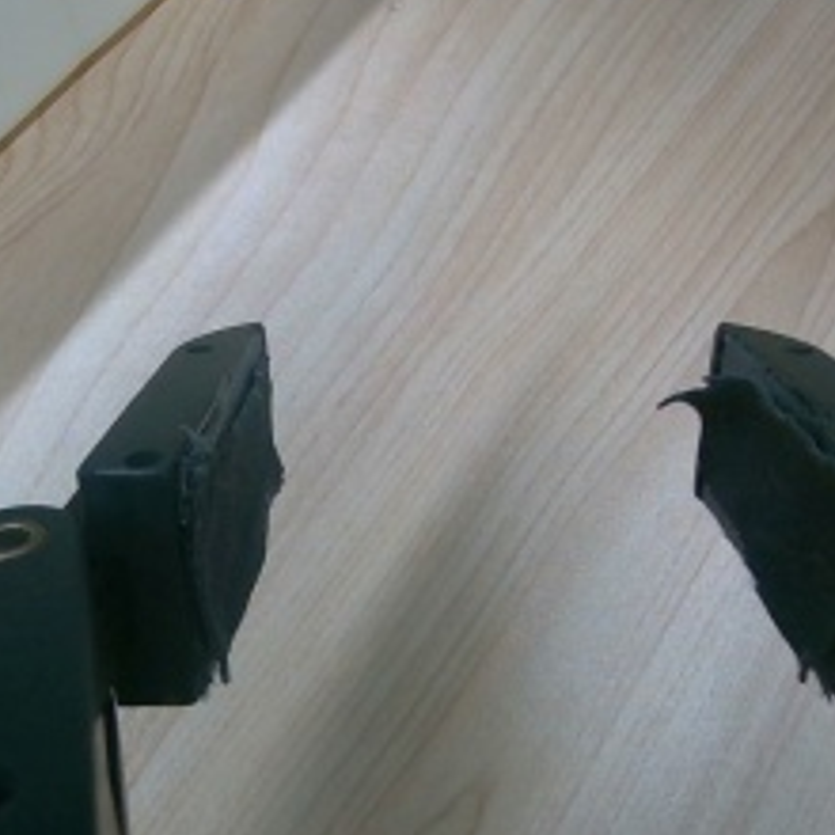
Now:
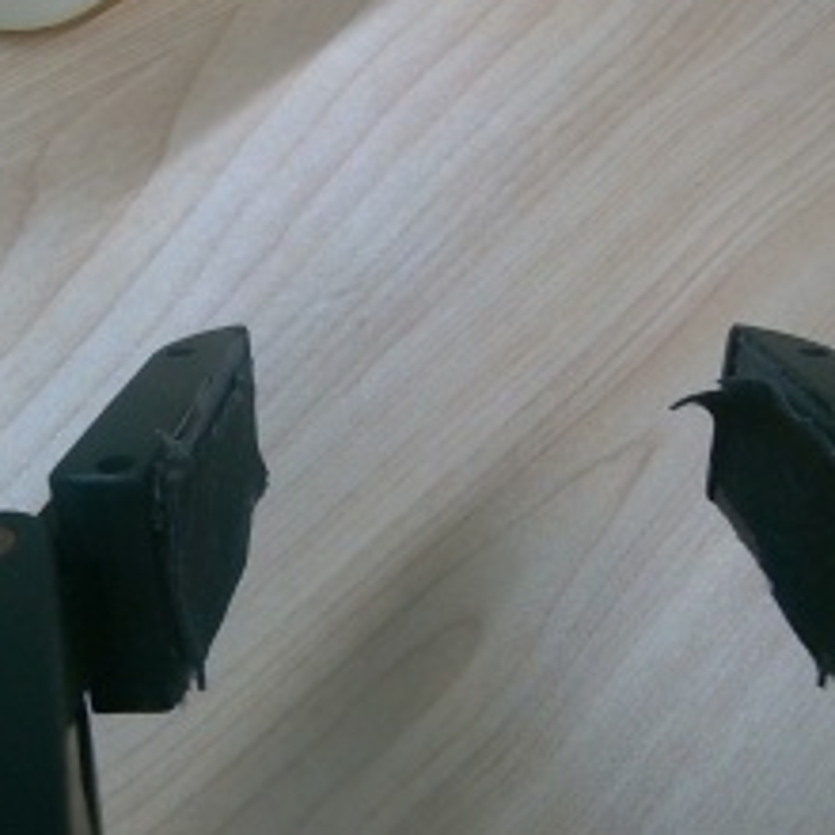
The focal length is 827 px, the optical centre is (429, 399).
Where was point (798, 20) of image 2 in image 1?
[594, 214]
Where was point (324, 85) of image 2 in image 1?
[62, 398]
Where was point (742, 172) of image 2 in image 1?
[551, 417]
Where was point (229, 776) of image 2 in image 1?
out of view
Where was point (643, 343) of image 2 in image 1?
[462, 659]
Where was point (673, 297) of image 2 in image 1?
[491, 593]
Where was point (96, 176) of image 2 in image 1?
out of view
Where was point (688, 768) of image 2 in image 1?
out of view
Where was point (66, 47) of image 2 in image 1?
out of view
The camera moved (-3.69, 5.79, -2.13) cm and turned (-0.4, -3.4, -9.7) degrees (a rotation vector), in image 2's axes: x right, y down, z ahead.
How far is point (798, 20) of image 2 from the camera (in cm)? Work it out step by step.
In image 1: (594, 214)
Lens distortion: small
Without the rotation = (594, 214) rotated by (0.4, 3.4, 9.7) degrees = (676, 240)
Disparity in y = 240 - 20 = 220 px
Pixels from centre = 240 - 399 = -159 px
Depth = (focal length * move down - pixels from centre * move ahead) / disparity = (827 * 5.79 - (-159) * (-2.13)) / 220 = (4788.33 - 338.67) / 220 = 4449.66 / 220 = 20.2 cm
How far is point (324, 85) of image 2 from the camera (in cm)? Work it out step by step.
In image 1: (62, 398)
Lens distortion: small
Without the rotation = (62, 398) rotated by (0.4, 3.4, 9.7) degrees = (125, 336)
Disparity in y = 336 - 85 = 251 px
Pixels from centre = 336 - 399 = -63 px
Depth = (focal length * move down - pixels from centre * move ahead) / disparity = (827 * 5.79 - (-63) * (-2.13)) / 251 = (4788.33 - 134.19) / 251 = 4654.14 / 251 = 18.5 cm
